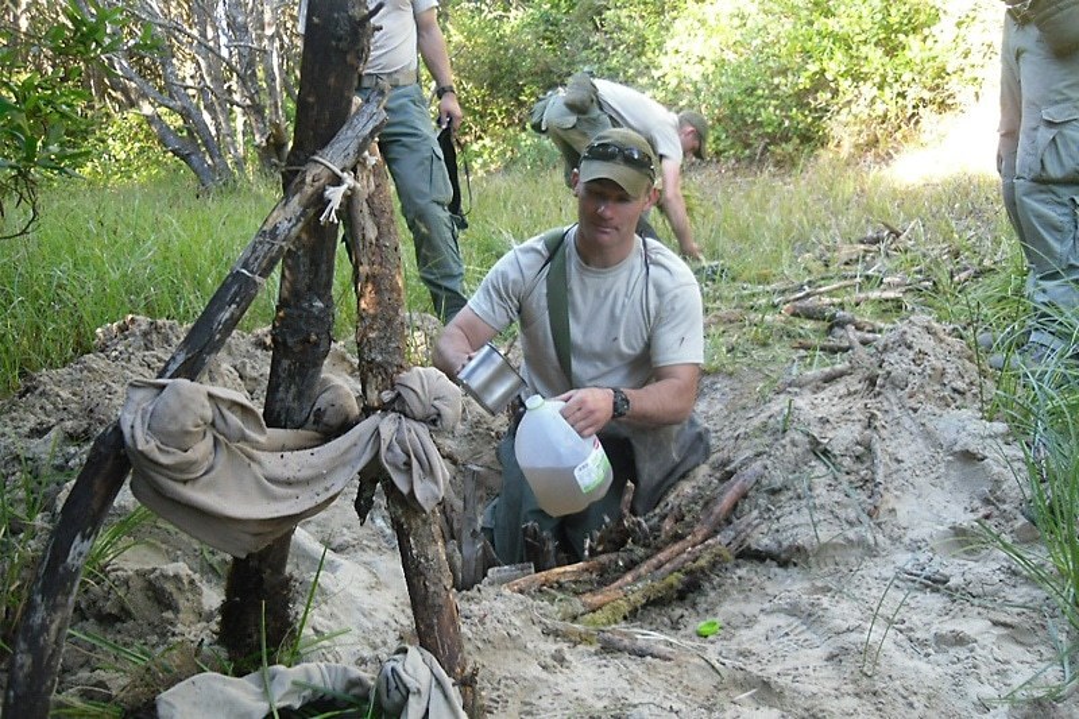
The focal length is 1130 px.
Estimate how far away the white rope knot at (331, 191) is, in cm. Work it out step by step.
Edge pixels: (324, 158), (333, 223)
True size: about 13.0 cm
Size in the image = sqrt((333 - 324)^2 + (223 - 158)^2) = 66 px
Depth = focal length * true size / size in the image = 1130 * 13.0 / 66 = 222.6 cm
